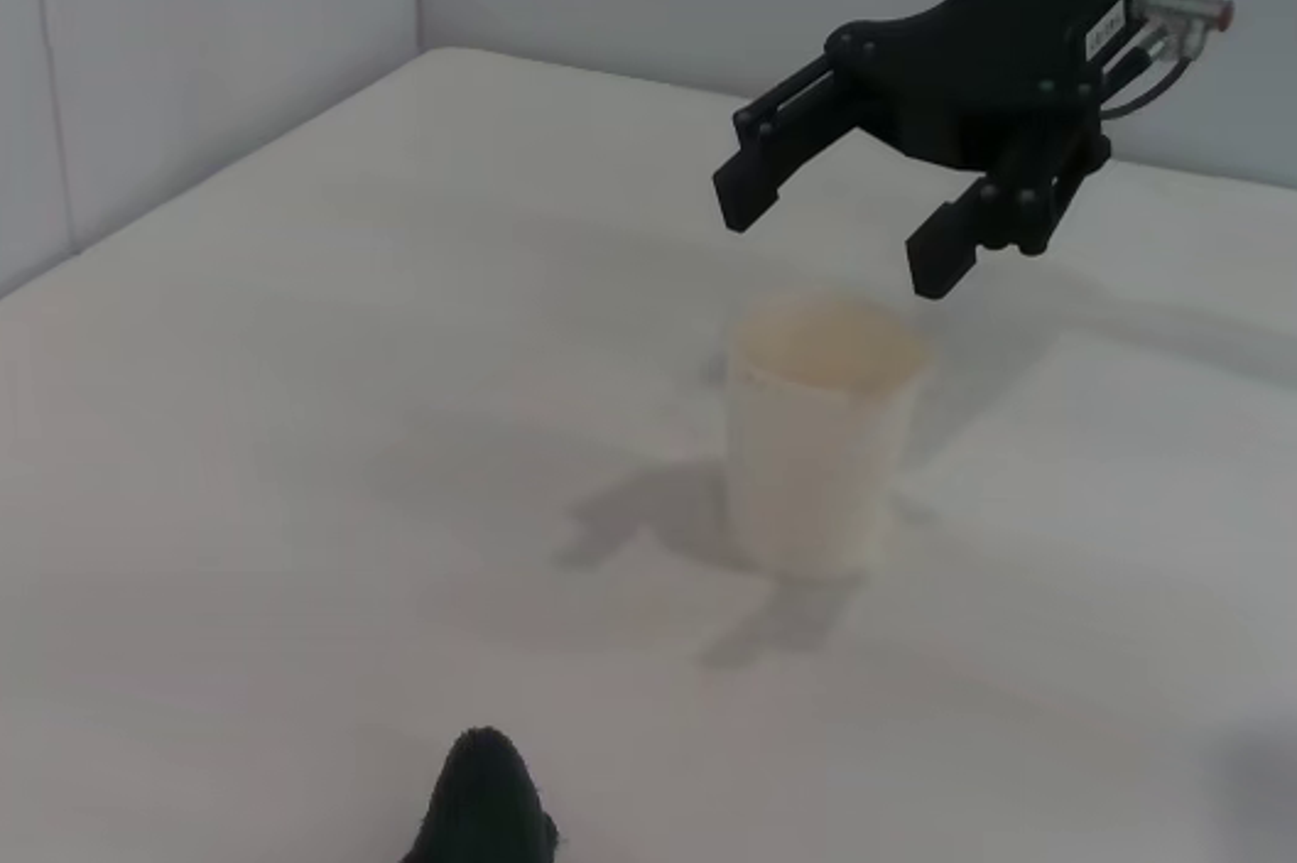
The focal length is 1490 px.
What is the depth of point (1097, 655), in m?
0.492
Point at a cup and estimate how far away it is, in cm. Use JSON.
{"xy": [822, 430], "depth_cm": 47.8}
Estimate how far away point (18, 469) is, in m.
0.528
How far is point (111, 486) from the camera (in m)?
0.524
